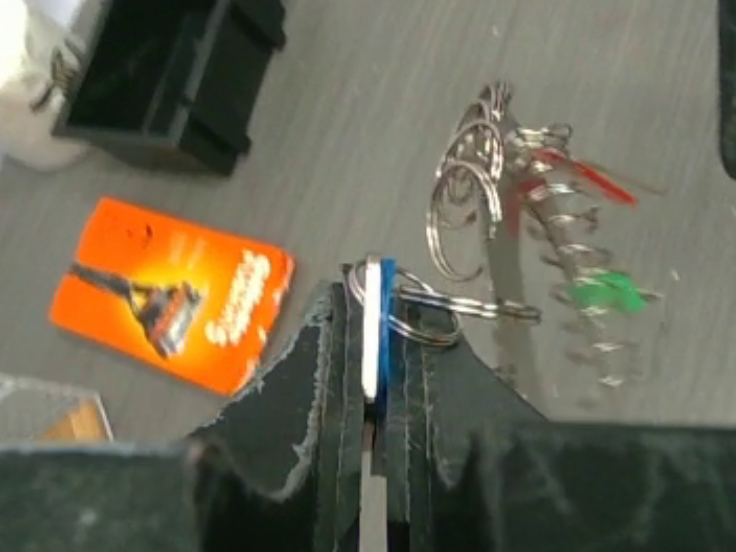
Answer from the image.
Identify the one closer to the camera: the spot at (x=208, y=346) or the spot at (x=149, y=19).
the spot at (x=208, y=346)
Is it the case that the spot at (x=728, y=400) lies farther from the camera than the spot at (x=57, y=350)? Reply YES or NO.
NO
distance camera the spot at (x=262, y=155)
approximately 24.0 in
how about the spot at (x=329, y=166), is it farther than 40 in from the camera
Reply YES or NO.
NO
